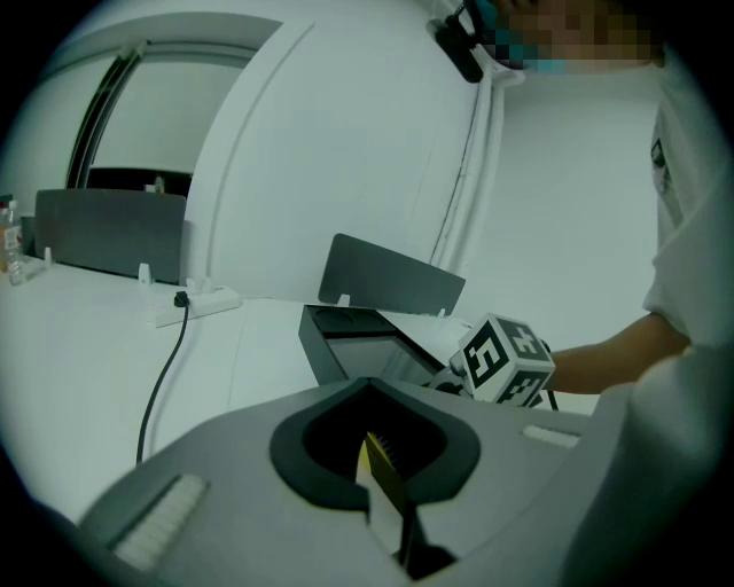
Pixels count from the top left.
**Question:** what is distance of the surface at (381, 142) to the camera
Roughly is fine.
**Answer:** About 56 centimetres.

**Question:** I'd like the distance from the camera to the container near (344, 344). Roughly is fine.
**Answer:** About 30 centimetres.

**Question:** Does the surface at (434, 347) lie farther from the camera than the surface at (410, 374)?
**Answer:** Yes.

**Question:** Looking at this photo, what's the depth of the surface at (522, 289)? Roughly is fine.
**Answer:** About 79 centimetres.

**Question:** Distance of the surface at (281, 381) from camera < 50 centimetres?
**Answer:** Yes.

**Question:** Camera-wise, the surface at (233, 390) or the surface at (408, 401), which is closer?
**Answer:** The surface at (408, 401).

